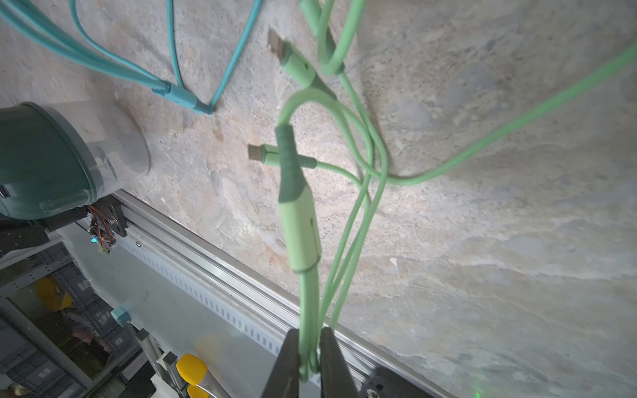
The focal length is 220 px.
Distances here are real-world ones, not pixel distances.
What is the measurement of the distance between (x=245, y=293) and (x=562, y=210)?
0.292m

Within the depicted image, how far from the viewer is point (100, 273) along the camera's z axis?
0.624 meters

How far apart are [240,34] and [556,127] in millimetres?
176

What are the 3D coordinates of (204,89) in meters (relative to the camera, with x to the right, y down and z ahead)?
(-0.083, -0.090, 0.177)

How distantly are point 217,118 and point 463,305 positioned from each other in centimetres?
23.0

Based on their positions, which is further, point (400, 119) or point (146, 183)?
point (146, 183)

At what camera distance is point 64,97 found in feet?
0.925

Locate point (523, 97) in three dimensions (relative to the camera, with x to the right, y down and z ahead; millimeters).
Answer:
(96, -47, 100)

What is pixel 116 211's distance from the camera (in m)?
0.349

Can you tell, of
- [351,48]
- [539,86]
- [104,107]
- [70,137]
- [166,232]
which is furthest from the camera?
[166,232]

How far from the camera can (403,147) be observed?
131mm

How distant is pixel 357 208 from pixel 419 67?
3.24 inches

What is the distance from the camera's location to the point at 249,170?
195 mm

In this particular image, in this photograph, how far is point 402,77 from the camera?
0.381ft

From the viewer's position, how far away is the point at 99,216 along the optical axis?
374 mm

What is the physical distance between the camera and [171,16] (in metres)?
0.159

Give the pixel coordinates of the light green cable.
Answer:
[300,220]

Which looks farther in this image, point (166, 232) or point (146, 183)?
point (166, 232)
